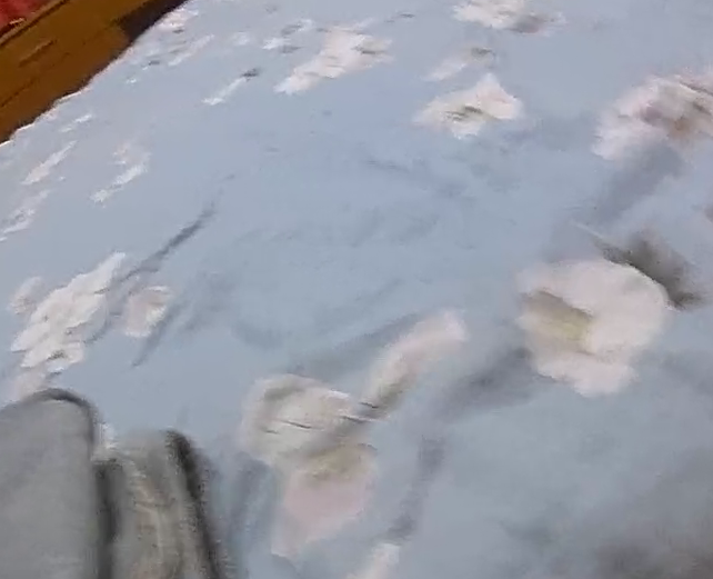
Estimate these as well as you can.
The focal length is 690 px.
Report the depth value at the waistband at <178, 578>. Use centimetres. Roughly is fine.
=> Close to 18 cm.
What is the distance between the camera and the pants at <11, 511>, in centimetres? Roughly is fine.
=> Its depth is about 22 cm.
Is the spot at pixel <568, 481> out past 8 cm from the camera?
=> Yes.
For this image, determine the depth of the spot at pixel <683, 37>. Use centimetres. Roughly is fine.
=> 37 cm from the camera.
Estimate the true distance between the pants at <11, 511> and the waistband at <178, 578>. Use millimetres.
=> Just about 85 mm.
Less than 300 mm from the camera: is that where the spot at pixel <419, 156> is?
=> No.
